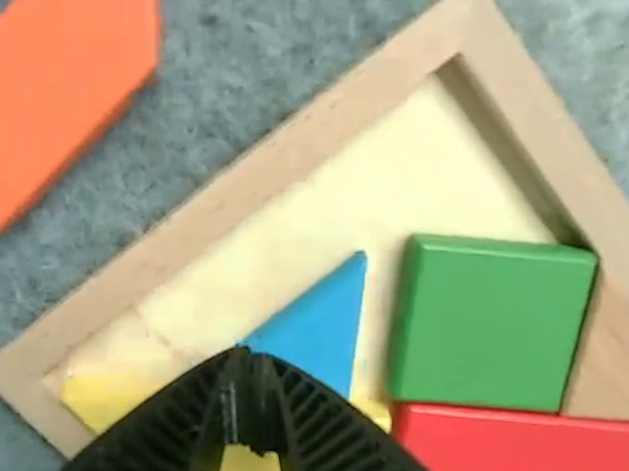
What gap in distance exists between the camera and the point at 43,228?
0.12 metres

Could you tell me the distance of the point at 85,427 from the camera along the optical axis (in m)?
0.12

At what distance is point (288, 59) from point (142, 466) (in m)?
0.07

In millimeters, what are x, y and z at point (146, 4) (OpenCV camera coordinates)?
(-28, -39, 102)

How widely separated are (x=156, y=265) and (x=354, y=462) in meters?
0.05

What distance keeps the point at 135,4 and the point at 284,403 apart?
72 mm

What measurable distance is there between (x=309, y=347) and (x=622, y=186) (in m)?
0.07

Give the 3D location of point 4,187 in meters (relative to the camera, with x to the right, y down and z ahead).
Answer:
(-0.056, -0.009, 0.108)

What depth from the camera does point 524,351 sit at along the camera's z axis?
12.1 cm

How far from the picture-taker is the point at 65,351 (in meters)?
0.12

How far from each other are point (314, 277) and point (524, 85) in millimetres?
53

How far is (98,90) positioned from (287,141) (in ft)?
0.11

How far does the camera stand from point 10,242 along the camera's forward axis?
12.1cm

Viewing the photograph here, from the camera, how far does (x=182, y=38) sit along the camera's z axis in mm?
113

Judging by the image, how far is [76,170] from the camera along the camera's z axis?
11.8cm

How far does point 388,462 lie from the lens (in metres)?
0.09

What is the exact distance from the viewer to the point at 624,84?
0.12m

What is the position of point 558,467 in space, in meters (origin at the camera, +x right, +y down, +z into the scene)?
(0.051, 0.049, 0.128)
